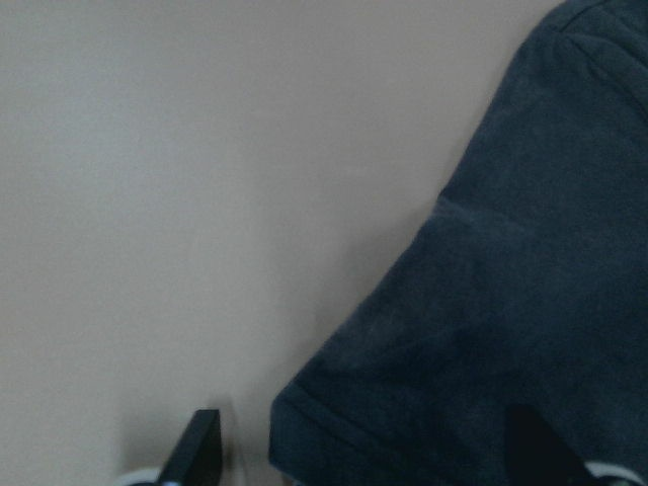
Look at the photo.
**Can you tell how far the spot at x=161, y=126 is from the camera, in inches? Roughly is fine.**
8 inches

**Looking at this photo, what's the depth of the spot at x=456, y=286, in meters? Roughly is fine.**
0.17 meters

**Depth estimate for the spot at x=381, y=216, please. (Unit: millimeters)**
194 millimeters

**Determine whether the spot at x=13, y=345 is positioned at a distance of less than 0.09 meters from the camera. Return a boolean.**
false

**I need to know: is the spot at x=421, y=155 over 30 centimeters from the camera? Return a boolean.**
false

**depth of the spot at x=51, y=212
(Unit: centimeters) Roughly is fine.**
18 centimeters

